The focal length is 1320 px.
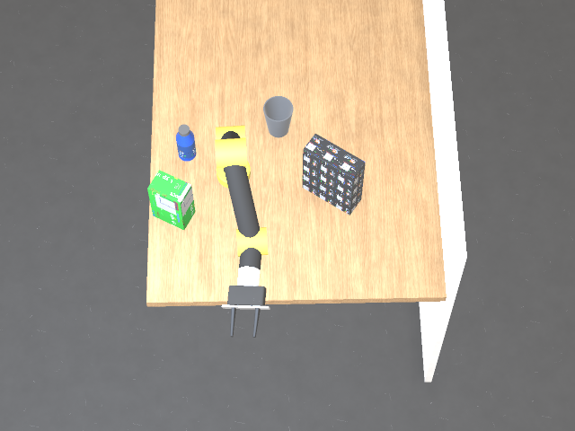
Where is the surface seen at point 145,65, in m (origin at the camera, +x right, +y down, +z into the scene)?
(-0.478, -0.505, 4.418)

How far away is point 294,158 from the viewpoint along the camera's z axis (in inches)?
139.85

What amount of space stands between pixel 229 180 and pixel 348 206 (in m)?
0.40

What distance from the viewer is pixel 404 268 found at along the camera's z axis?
340.5 cm

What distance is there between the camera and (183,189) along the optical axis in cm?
333.4

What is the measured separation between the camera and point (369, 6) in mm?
3779

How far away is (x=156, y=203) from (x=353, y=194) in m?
0.51

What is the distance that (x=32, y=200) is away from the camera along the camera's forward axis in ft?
13.73

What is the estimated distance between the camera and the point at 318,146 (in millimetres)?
3331

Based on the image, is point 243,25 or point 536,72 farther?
point 536,72

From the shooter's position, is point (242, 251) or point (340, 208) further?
point (340, 208)

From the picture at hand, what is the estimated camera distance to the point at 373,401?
3.88 meters

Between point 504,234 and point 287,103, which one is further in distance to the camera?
point 504,234

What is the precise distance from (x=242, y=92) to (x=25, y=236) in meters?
0.94

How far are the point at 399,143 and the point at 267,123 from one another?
364 millimetres

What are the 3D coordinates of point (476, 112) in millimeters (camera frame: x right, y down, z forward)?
(623, -339, 4333)

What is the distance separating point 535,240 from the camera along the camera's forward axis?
13.523 ft
